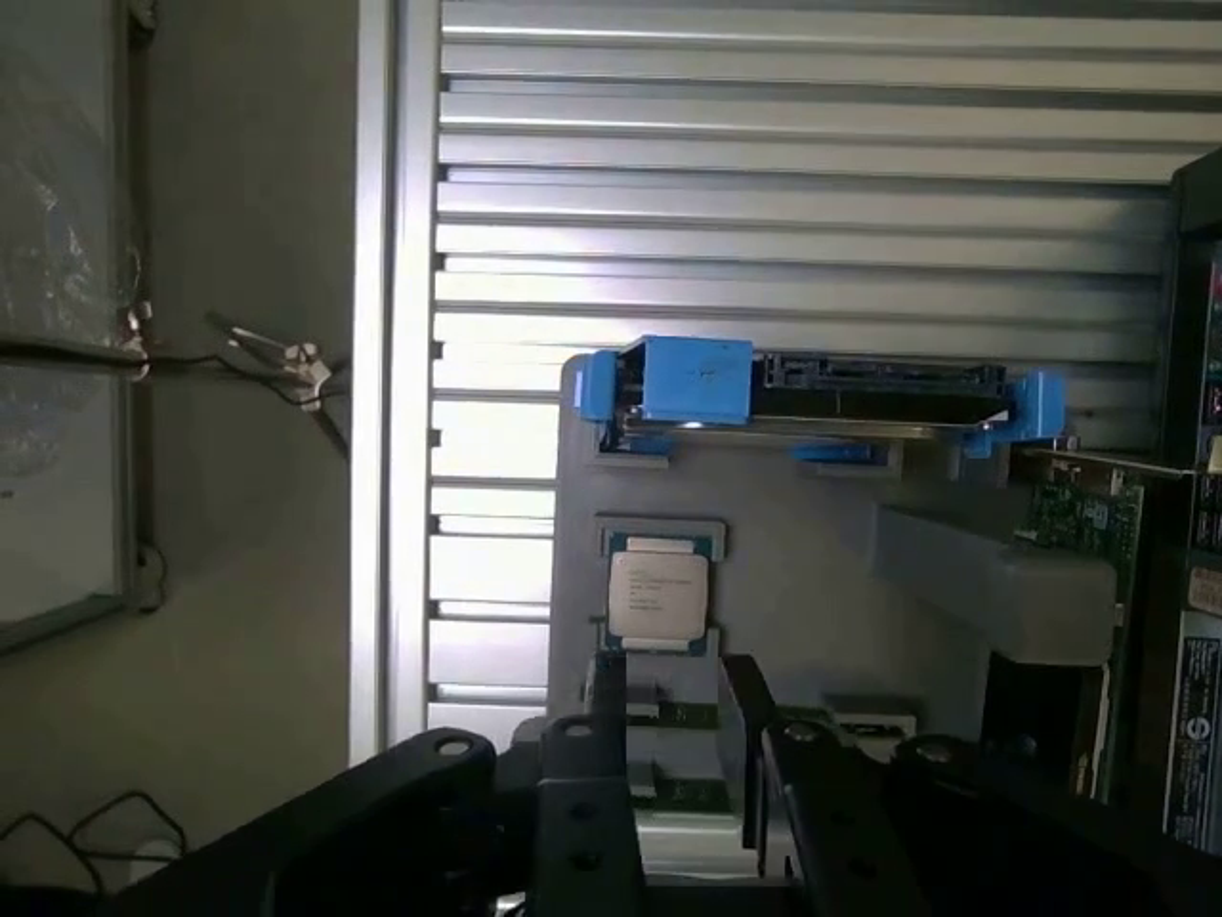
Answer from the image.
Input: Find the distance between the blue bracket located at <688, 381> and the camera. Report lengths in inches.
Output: Around 7.2 in.
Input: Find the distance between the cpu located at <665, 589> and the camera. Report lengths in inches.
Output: Around 12.8 in.
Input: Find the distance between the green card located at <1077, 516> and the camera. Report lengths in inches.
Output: Around 11.2 in.
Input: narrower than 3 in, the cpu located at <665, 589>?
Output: yes
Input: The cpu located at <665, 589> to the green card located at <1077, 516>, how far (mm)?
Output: Roughly 164 mm.
